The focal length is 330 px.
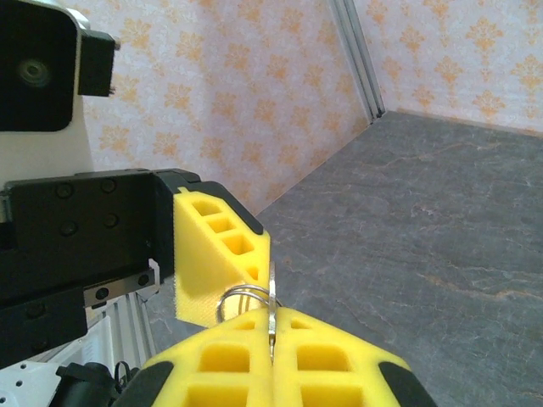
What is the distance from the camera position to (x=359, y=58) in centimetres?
76.4

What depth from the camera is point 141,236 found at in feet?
0.50

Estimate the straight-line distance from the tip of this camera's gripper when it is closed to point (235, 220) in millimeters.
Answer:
51

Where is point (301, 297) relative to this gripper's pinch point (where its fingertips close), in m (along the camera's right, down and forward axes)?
(0.041, 0.113, 0.417)

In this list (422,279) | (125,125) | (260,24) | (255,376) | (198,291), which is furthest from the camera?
(260,24)

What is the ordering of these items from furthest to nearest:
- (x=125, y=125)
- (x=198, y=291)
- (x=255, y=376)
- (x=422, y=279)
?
(x=125, y=125), (x=422, y=279), (x=198, y=291), (x=255, y=376)

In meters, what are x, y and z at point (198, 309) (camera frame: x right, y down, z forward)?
(-0.031, 0.045, 0.135)

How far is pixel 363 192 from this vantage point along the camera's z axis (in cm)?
62.4

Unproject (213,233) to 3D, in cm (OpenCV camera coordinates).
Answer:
(-2.3, 1.2, 12.3)

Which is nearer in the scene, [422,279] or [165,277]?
[165,277]

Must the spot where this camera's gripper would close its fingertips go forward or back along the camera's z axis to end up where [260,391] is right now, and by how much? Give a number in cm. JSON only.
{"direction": "back", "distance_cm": 3.7}

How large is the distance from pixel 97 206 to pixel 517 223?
19.69 inches

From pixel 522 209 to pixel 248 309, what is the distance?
0.49 metres

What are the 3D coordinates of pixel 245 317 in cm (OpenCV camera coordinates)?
(-0.7, 2.9, 8.4)

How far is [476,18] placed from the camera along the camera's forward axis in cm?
51.6

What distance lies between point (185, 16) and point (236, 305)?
2.036 feet

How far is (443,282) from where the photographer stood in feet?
1.39

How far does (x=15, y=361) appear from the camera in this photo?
125mm

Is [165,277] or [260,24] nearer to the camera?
[165,277]

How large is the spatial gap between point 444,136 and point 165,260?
63.2 centimetres

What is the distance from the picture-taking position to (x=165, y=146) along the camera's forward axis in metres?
0.66

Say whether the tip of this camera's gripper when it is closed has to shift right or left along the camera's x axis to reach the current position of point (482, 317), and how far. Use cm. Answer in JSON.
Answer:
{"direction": "right", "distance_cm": 23.6}

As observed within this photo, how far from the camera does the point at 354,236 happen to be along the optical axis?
0.55 meters

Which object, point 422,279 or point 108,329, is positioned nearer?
point 422,279

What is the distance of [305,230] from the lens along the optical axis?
619 mm

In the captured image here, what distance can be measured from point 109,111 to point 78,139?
0.53m

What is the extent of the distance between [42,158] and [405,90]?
0.76 metres
